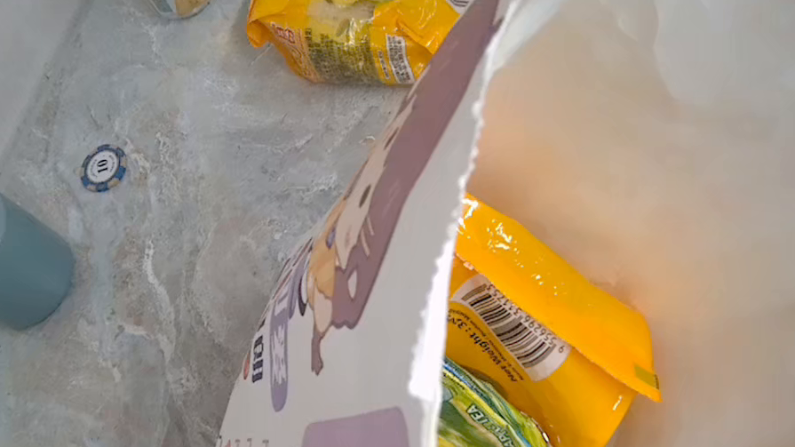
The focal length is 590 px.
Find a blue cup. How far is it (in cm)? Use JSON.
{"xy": [4, 257], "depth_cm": 39.5}
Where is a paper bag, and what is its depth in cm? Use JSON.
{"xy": [739, 98], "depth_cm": 16.7}
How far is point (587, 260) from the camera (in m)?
0.274
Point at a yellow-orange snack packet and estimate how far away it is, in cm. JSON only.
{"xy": [537, 328], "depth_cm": 25.1}
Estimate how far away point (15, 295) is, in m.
0.418
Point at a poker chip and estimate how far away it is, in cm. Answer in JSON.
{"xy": [105, 164], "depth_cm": 49.1}
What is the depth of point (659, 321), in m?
0.274
